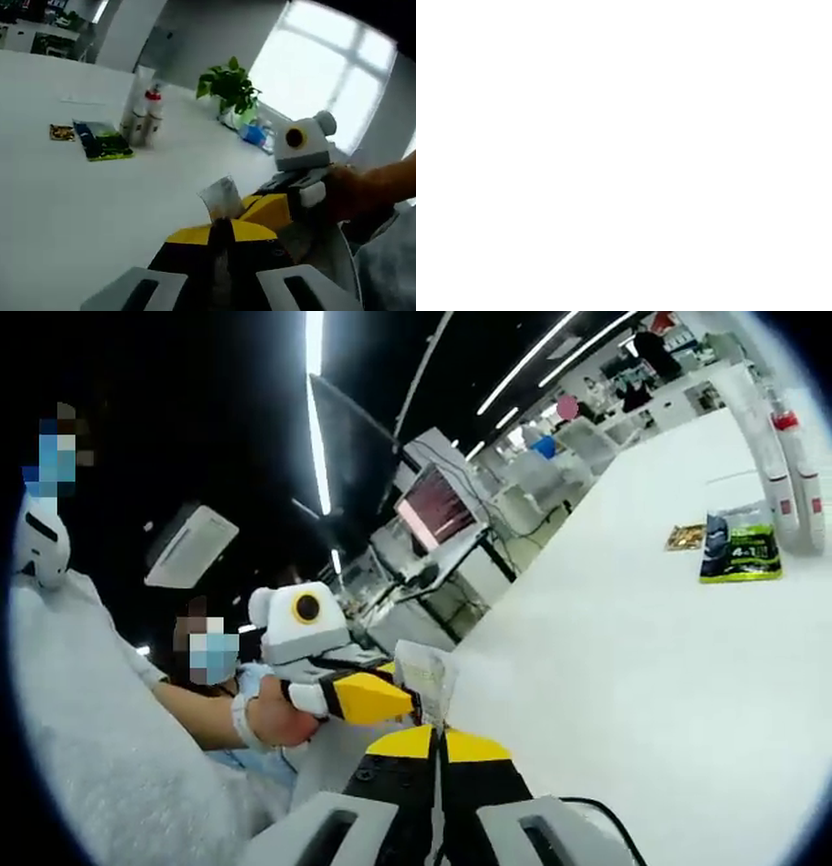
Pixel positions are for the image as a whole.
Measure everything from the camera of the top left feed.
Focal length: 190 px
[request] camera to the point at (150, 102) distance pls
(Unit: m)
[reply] Estimated at 0.436 m.
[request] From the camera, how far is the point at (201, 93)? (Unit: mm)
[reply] Close to 1234 mm.
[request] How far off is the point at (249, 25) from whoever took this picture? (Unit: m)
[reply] I'd say 2.271 m.
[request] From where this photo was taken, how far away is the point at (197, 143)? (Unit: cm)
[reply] Close to 66.5 cm.
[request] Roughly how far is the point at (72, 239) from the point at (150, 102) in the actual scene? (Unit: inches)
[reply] Around 13.6 in.
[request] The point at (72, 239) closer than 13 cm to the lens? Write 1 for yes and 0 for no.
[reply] 0
